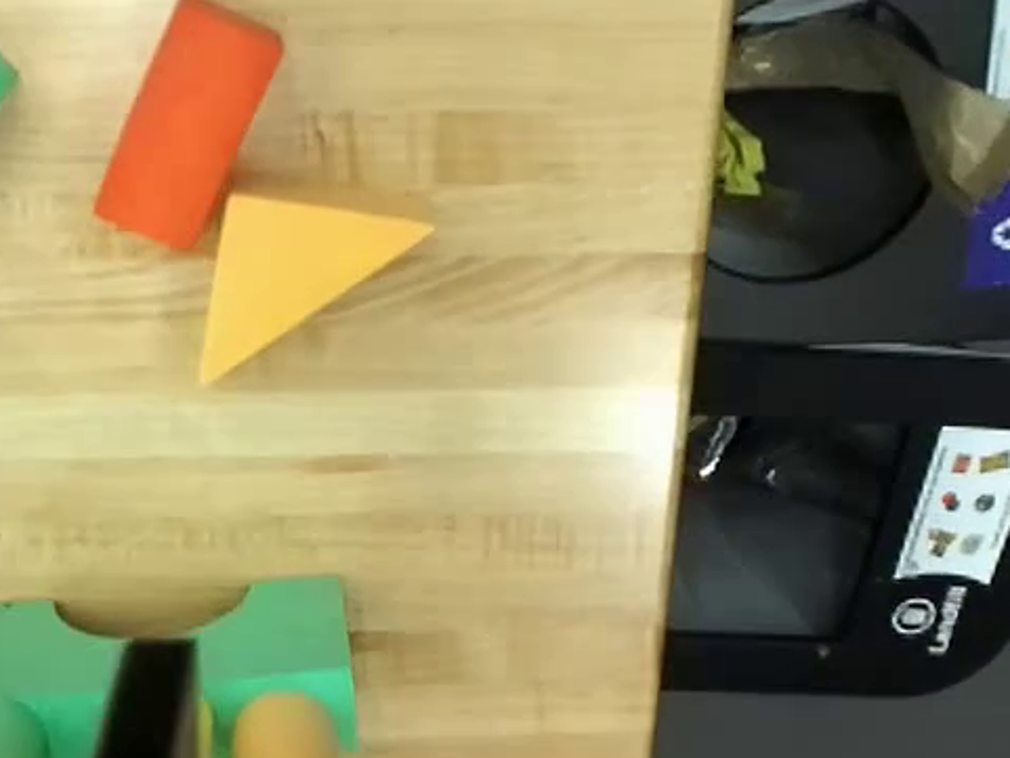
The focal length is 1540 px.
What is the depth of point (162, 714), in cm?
13.8
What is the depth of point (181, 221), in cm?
51.2
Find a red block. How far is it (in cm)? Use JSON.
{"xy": [221, 53], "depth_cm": 49.0}
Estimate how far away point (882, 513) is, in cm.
114.7
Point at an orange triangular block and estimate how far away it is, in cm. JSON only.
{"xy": [305, 246], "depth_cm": 51.9}
